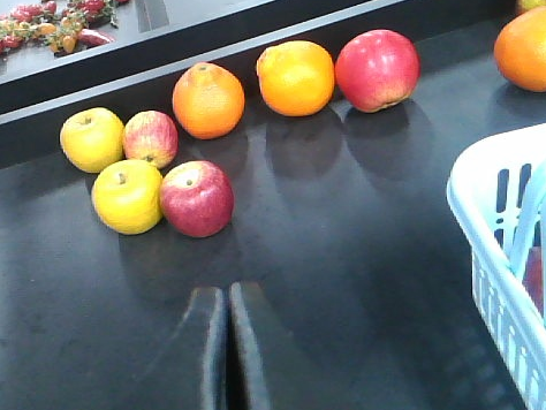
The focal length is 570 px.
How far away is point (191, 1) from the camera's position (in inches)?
39.53

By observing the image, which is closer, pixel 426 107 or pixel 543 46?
pixel 543 46

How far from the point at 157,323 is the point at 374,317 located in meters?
0.203

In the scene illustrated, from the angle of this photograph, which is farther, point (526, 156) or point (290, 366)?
point (526, 156)

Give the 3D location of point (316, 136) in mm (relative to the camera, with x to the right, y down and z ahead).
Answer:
(52, -84, 696)

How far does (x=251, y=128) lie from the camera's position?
0.730 metres

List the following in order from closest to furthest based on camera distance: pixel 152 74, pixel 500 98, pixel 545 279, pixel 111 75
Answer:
pixel 545 279 < pixel 500 98 < pixel 152 74 < pixel 111 75

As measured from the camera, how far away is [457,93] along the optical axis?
704 mm

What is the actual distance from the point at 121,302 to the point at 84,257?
8.7 centimetres

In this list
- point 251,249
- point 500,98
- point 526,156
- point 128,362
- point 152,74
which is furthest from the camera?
point 152,74

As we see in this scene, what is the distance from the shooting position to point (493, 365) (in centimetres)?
47.1

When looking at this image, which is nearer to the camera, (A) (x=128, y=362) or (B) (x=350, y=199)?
(A) (x=128, y=362)

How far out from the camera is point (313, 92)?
26.81 inches

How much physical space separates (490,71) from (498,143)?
33.9cm

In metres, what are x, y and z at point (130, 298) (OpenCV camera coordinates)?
(-0.144, 0.095, 0.571)

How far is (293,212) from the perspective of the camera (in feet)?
2.020

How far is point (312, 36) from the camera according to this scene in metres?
0.742

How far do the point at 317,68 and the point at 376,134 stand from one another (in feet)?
0.342

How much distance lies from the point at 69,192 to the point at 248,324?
2.147ft

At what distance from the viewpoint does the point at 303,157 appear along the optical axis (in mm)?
674

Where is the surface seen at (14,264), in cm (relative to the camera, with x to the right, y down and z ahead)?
(-29.4, 6.8, 63.2)

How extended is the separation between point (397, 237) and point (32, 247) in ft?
1.336

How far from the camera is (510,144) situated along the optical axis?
16.70 inches
